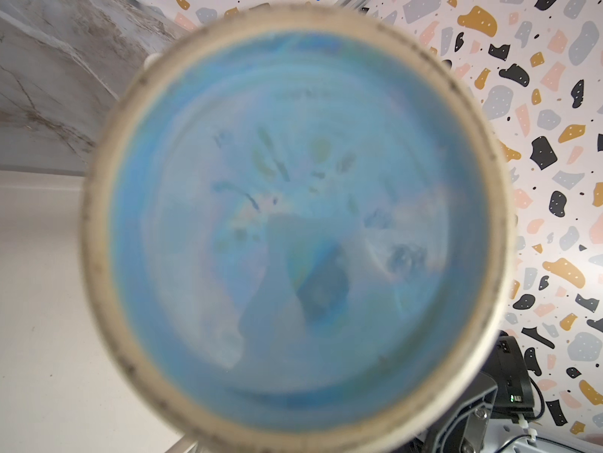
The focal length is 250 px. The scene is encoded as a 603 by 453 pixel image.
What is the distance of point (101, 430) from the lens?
0.214 metres

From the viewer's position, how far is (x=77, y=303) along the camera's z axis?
0.755 feet

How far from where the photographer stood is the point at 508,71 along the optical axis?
48.7 centimetres

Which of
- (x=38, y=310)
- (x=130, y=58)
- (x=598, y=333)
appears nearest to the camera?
(x=38, y=310)

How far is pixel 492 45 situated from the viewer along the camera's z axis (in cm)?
49.3

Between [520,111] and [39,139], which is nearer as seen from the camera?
[39,139]

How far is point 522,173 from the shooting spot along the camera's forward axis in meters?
0.499

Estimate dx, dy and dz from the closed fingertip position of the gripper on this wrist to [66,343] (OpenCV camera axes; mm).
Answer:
(-198, 36, 123)

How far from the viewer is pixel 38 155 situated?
0.808 ft

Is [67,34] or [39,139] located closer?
[39,139]

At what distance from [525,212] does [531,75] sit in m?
0.247

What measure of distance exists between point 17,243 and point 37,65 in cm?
17.4

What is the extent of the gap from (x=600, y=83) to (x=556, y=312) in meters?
0.419

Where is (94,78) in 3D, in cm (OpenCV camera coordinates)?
(-23.8, -15.9, 31.2)

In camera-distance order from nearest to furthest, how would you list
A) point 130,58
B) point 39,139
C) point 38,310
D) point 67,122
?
point 38,310, point 39,139, point 67,122, point 130,58

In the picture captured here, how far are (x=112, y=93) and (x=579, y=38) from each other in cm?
75.0

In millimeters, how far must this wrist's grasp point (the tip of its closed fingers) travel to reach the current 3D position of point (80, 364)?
234

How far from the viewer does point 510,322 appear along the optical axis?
21.54 inches

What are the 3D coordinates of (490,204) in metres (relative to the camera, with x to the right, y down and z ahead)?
(0.032, -0.003, 0.041)

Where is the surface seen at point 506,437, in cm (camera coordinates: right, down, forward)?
(20.7, 19.8, 23.6)

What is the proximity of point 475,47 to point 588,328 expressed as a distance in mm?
588

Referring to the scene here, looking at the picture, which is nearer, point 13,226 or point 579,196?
point 13,226

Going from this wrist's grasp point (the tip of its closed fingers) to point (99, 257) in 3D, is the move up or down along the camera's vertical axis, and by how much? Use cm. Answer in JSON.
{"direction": "up", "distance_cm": 5.0}

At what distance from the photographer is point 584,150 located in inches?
17.94

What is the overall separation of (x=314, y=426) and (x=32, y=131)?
343 millimetres

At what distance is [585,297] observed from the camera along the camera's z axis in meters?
0.482

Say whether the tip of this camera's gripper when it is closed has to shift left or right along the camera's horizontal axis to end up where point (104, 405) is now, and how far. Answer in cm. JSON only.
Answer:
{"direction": "left", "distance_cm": 17.4}
